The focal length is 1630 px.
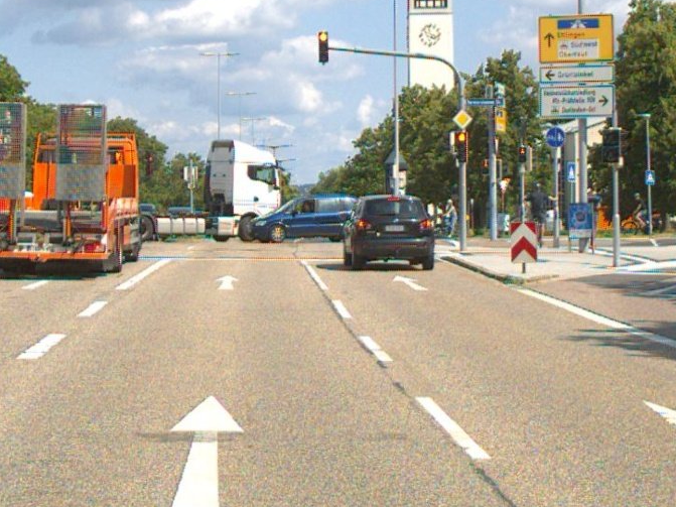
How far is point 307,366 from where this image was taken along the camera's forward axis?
15.5 meters

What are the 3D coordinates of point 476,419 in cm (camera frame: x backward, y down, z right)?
(-1175, 113, 99)

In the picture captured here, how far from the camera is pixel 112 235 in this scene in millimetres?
32042

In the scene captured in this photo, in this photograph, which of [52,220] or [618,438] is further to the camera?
[52,220]

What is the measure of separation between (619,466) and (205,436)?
270 cm

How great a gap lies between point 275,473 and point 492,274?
23478 millimetres

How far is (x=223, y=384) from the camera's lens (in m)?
13.7

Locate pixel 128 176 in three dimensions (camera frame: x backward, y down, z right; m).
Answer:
(-39.02, -1.75, -5.06)

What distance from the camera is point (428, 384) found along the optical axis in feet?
46.2

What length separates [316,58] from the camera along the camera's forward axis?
149 ft

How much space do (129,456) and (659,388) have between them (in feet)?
18.9

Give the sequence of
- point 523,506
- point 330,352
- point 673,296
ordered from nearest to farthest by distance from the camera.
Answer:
point 523,506 → point 330,352 → point 673,296

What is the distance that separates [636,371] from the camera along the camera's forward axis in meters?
15.4

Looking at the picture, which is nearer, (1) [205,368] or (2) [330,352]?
(1) [205,368]

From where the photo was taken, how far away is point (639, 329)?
2047 cm

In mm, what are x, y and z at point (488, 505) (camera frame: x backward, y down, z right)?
(-8455, 1235, 769)

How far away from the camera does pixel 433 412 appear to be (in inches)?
477

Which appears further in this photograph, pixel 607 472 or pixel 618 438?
pixel 618 438

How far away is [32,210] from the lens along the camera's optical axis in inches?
1456

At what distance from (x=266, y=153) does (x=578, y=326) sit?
44.8 metres

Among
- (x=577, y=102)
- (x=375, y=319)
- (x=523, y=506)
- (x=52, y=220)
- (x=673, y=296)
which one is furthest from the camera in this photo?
(x=577, y=102)

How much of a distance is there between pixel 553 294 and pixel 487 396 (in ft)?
43.9

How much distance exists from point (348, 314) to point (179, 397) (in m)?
9.63
